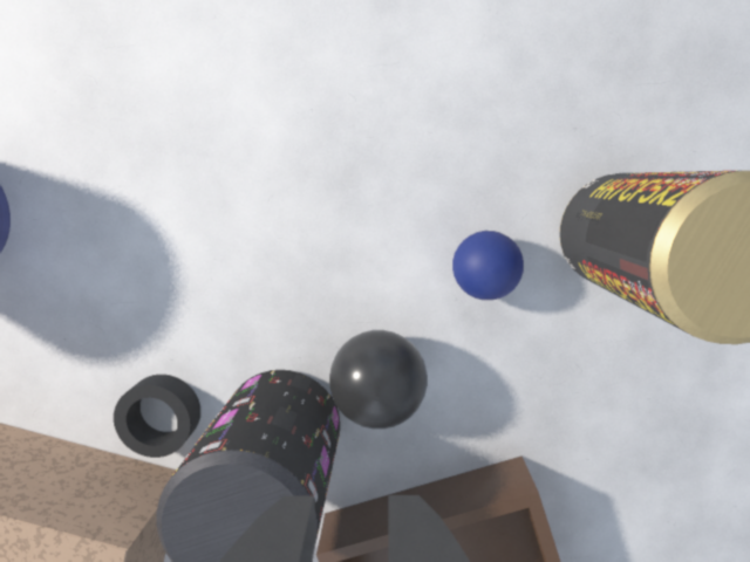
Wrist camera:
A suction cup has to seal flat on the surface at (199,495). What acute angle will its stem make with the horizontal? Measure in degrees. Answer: 90
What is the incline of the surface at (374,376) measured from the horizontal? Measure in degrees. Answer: 24
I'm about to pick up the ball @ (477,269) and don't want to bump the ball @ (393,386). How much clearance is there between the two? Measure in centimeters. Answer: 4.2
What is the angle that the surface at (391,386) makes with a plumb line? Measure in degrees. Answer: 69
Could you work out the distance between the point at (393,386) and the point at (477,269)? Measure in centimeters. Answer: 7.7
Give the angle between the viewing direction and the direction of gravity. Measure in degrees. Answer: 11
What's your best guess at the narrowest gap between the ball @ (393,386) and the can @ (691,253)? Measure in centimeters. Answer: 10.0
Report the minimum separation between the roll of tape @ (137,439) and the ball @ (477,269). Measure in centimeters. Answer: 18.1
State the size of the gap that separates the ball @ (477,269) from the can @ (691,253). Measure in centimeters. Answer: 2.6
